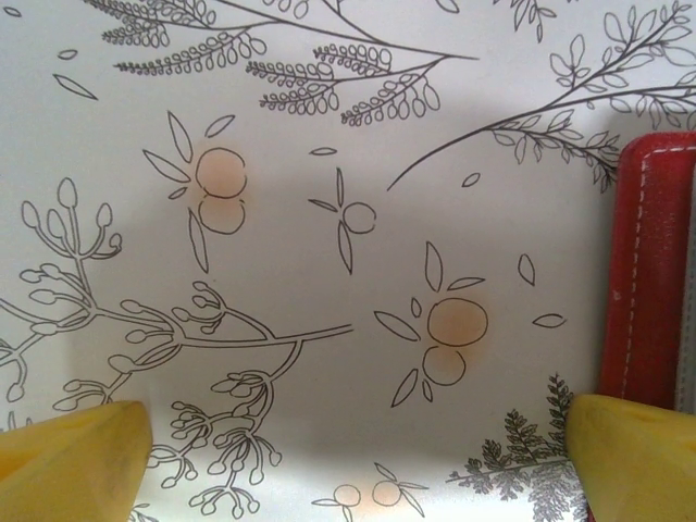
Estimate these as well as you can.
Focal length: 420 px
(1) What's the depth to the surface at column 411, row 372? Give it in cm. Number only.
Solution: 9.2
(2) Camera distance of the surface at column 69, row 165? Give it in cm. Number only.
Solution: 8.6
(3) does the camera sit more than 21 cm from the surface at column 151, row 332
(Y/N)
Solution: N
